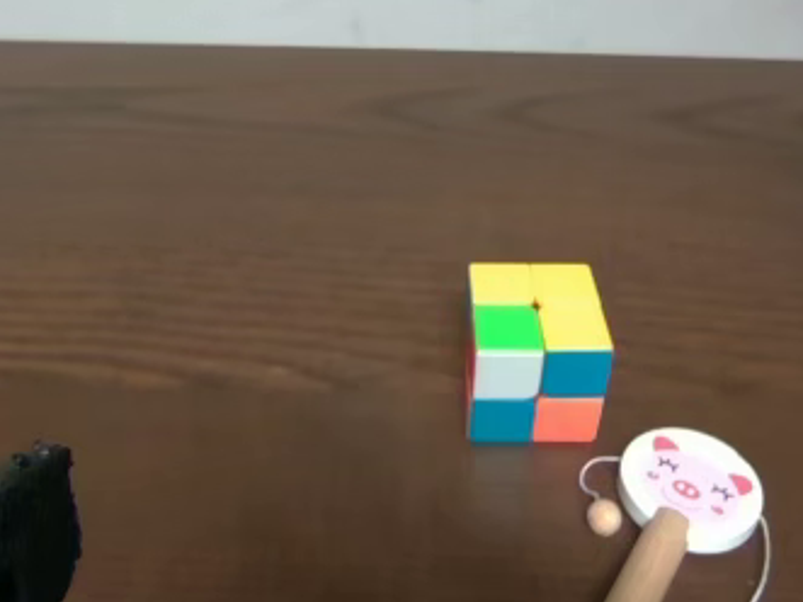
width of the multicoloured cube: 5.0 centimeters.
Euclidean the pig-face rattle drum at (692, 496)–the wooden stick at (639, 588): 4.4 centimeters.
